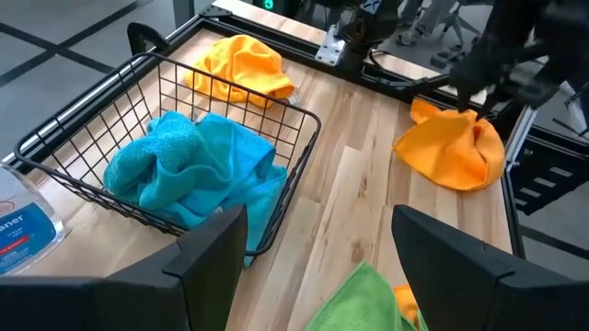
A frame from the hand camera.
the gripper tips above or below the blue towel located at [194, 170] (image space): Below
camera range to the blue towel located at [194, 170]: 35 centimetres
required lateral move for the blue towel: Left
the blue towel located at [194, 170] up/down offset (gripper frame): 7 centimetres down
